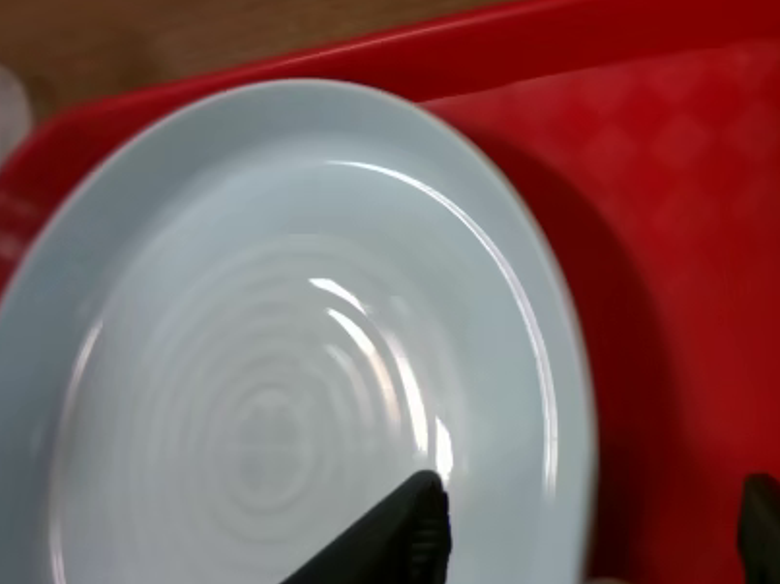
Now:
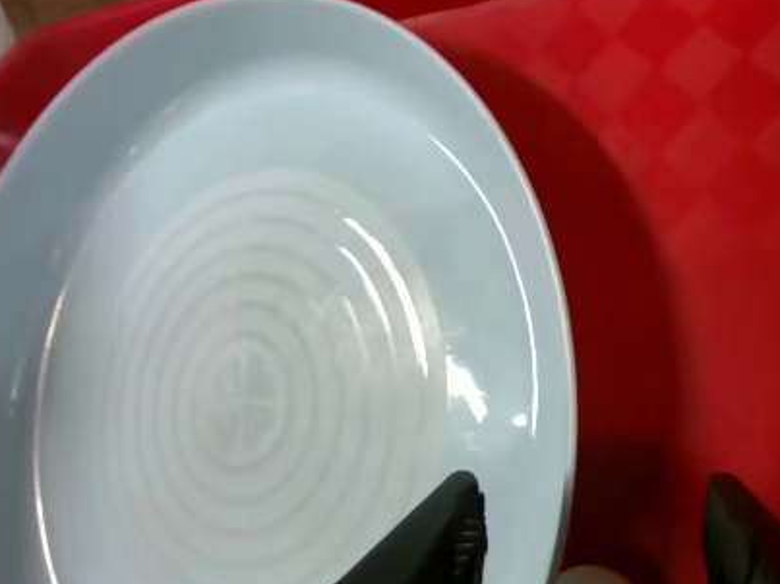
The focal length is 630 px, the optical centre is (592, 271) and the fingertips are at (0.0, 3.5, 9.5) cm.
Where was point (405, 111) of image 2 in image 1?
[427, 183]
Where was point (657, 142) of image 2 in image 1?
[647, 209]
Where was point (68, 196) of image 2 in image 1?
[96, 264]
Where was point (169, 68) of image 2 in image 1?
[202, 148]
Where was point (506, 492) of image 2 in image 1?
[520, 510]
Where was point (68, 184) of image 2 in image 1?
[97, 253]
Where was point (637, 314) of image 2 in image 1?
[637, 355]
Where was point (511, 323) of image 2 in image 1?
[524, 365]
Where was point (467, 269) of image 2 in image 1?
[486, 321]
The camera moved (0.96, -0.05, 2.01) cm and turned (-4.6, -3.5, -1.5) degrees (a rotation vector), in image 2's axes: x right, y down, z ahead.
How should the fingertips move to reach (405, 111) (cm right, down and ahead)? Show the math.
Same point in image 1: (427, 183)
Lens distortion: small
With the camera's turn undone = (427, 183) rotated by (4.6, 3.5, 1.5) degrees = (468, 129)
Parallax in x = 468 - 405 = 63 px
Pixels from centre = 468 - 592 = -124 px
Depth = (focal length · move right - pixels from centre · move ahead) / parallax = (630 · 0.96 - (-124) · 2.01) / 63 = (604.8 - (-249.24)) / 63 = 854.04 / 63 = 13.6 cm
Right of the camera = (x - centre x) · depth / focal length = (405 - 592) · 13.6 / 630 = -4.0 cm
Down from the camera = (y - centre y) · depth / focal length = (111 - 271) · 13.6 / 630 = -3.5 cm
Offset = (right, down, depth) - fingertips = (-4.0, -3.5, 13.6) - (0.0, 3.5, 9.5) = (-4.0, -7.0, 4.1) cm
Between the fingers? no
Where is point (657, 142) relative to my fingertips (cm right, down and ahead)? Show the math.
Same point in image 1: (647, 209)
Lens distortion: small
With the camera's turn undone = (647, 209) rotated by (4.6, 3.5, 1.5) degrees = (689, 159)
Parallax in x = 689 - 657 = 32 px
Pixels from centre = 689 - 592 = 97 px
Depth = (focal length · move right - pixels from centre · move ahead) / parallax = (630 · 0.96 - 97 · 2.01) / 32 = (604.8 - 194.97) / 32 = 409.83 / 32 = 12.8 cm
Right of the camera = (x - centre x) · depth / focal length = (657 - 592) · 12.8 / 630 = 1.3 cm
Down from the camera = (y - centre y) · depth / focal length = (142 - 271) · 12.8 / 630 = -2.6 cm
Offset = (right, down, depth) - fingertips = (1.3, -2.6, 12.8) - (0.0, 3.5, 9.5) = (1.3, -6.1, 3.3) cm
Between the fingers? no
